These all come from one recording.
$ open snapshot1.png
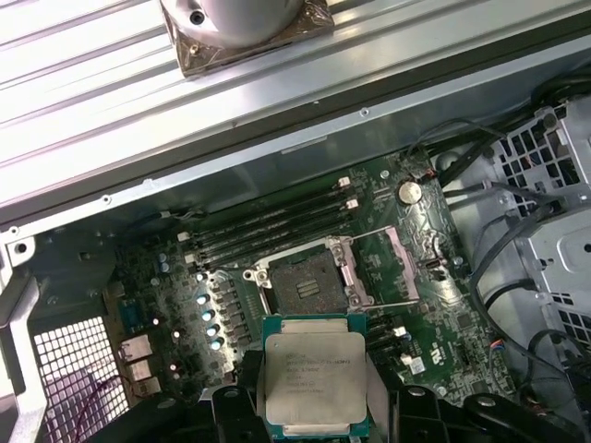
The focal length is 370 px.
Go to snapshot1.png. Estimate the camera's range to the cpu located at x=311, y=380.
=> 15.4 centimeters
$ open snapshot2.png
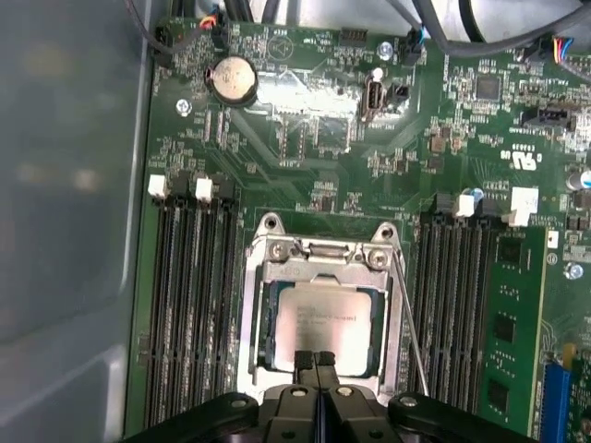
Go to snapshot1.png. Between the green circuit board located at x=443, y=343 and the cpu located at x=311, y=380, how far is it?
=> 21.1 centimeters
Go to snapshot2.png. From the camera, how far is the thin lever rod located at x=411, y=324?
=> 17.4 centimeters
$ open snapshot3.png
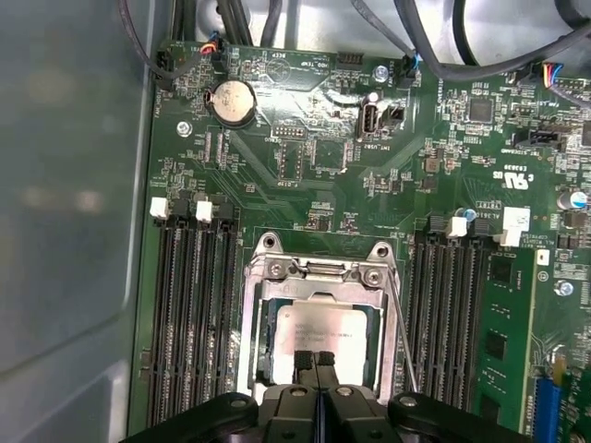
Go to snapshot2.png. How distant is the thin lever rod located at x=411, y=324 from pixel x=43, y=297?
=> 15.0 centimeters
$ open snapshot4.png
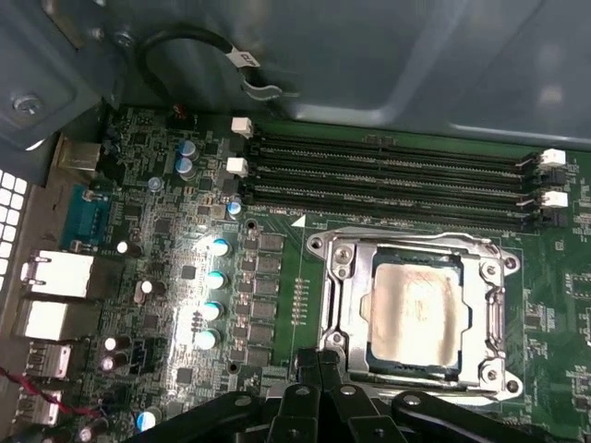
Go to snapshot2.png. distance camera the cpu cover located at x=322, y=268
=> 16.9 centimeters
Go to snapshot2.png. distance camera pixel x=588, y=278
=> 17.7 centimeters
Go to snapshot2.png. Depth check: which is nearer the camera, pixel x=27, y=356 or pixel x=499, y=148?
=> pixel x=27, y=356
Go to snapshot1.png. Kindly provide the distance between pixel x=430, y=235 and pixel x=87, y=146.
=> 33.9 centimeters
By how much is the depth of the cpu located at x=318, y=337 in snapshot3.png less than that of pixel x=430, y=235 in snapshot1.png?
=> 15.5 centimeters
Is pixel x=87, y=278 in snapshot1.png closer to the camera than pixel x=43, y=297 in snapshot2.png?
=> no
